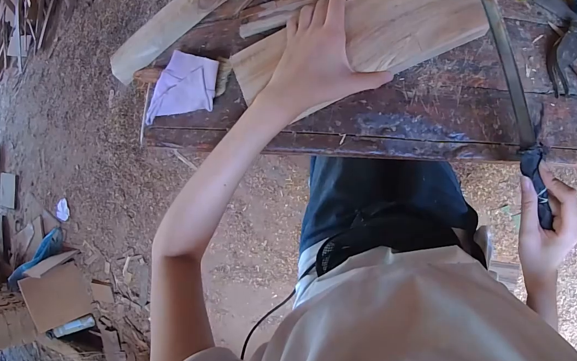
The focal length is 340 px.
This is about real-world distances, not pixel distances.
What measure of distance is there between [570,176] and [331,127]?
1264 mm

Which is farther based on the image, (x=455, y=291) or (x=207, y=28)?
(x=207, y=28)

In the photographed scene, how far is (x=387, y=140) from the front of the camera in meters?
0.376

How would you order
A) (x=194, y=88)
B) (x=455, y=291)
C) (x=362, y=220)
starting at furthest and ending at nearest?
1. (x=362, y=220)
2. (x=194, y=88)
3. (x=455, y=291)

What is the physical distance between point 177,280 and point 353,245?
0.905ft

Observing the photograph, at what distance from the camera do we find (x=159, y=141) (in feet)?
1.457

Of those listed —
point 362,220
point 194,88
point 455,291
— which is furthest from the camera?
point 362,220

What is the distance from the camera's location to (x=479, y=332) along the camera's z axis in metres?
0.232

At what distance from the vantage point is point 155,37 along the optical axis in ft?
1.380

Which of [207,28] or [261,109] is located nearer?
[261,109]

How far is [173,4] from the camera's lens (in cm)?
40.7

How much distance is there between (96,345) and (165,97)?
163.3 cm

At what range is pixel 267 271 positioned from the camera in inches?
51.23

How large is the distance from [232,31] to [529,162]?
15.81 inches

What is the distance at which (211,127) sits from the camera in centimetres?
42.0

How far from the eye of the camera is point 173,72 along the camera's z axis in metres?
0.415

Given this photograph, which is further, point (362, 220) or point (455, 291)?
point (362, 220)

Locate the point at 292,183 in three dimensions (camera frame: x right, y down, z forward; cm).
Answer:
(1.4, 1.2, 131.9)

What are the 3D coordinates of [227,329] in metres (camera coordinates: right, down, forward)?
(-0.279, 0.621, 1.302)

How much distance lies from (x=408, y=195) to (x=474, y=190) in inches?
27.81

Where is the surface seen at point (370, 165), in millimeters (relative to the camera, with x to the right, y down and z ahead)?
(162, -30, 652)

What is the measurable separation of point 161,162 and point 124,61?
103.4cm

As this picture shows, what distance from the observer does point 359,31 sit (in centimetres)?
35.3
